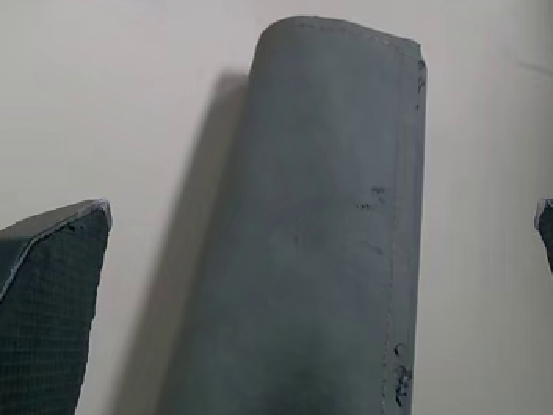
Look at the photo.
Prompt: Give the depth of point (356, 414) relative to the camera. Measure in cm.
Response: 13.1

Prompt: Which is at a greater distance from the camera, point (195, 379) or point (552, 157)?
Response: point (552, 157)

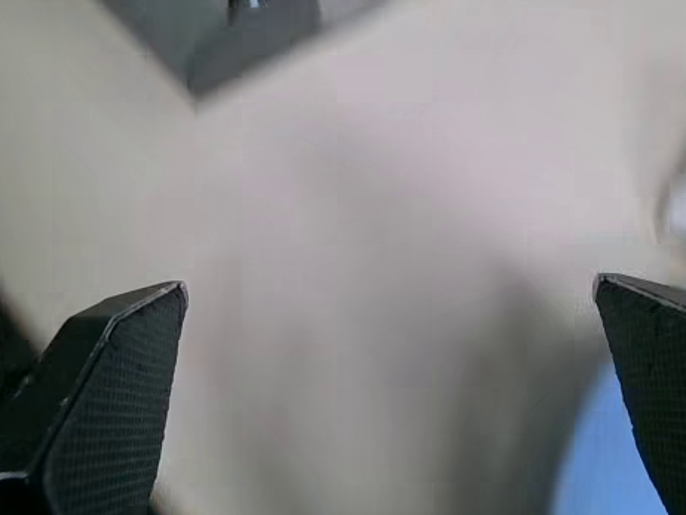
Prompt: Give the depth of point (92, 336) relative to the camera. Measure in cm.
Response: 7.0

Prompt: Which is at a greater distance from the camera, point (94, 385) or point (63, 257)?
Response: point (63, 257)

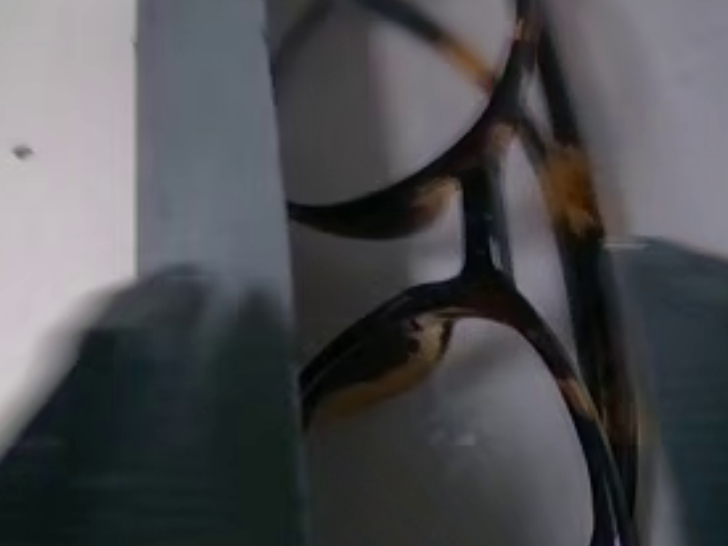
Prompt: Give the depth of point (176, 112) relative to the camera. Measure in cm.
Response: 12.9

Prompt: Which is at a greater distance from the camera, point (43, 184) or point (218, 245)?
Response: point (43, 184)

